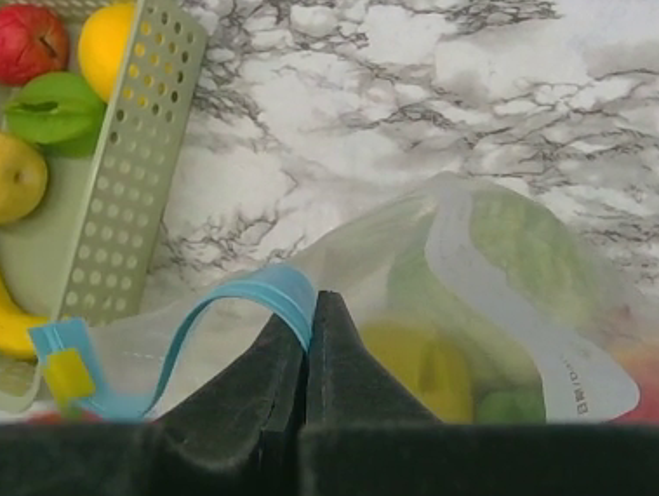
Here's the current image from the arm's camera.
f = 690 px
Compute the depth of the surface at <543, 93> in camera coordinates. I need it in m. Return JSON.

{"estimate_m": 0.394}

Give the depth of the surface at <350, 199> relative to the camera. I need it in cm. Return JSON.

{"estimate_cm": 43.5}

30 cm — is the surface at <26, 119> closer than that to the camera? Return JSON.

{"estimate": false}

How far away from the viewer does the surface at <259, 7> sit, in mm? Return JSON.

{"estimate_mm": 489}

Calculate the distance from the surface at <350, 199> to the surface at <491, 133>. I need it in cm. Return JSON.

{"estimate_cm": 9.6}

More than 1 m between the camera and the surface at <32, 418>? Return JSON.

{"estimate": false}

